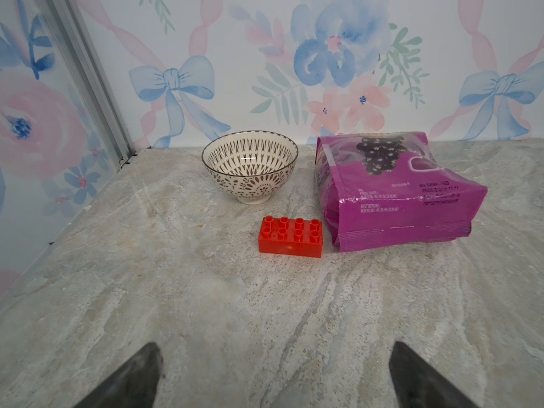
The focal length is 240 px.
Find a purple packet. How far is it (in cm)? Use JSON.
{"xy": [391, 198], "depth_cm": 20.7}
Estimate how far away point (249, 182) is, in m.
0.25
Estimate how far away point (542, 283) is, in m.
0.21
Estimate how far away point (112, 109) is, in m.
0.43
